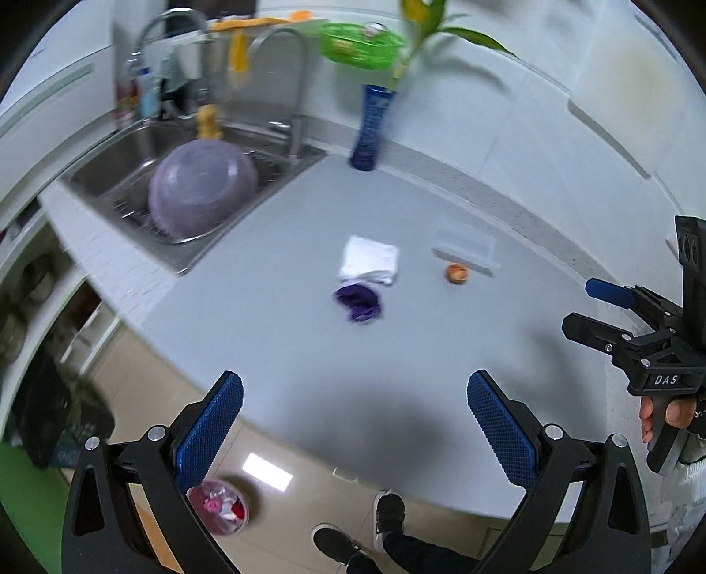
Which object has the greater depth, pixel 313,526 or the folded white tissue at pixel 369,260? Format: JSON
Answer:
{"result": "pixel 313,526"}
How far back from the lens is the grey counter at pixel 282,309? Give it in inches. Format: JSON
Answer:
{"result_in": 11.8}
Let me know the depth of the upturned lavender bowl at pixel 203,189. Give it in inches. Format: JSON
Answer:
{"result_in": 14.0}
How far off is pixel 538,394 from the crumpled purple wrapper at pixel 358,301? Give it in inches. Format: JSON
Answer:
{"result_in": 11.2}
What is the distance between the camera and the small bin at pixel 219,507? Give it in inches. Format: JSON
Answer:
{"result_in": 26.2}
what is distance of the blue vase at pixel 369,128 to the camera
Give it in inches. Format: JSON
Answer:
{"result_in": 17.0}
Estimate how far from the lens pixel 291,126 is. Give it in inches. Format: JSON
Answer:
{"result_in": 17.2}
Say whether the small orange cap at pixel 457,274 is located less than 20 inches from the camera that shot this. Format: JSON
Answer:
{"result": true}
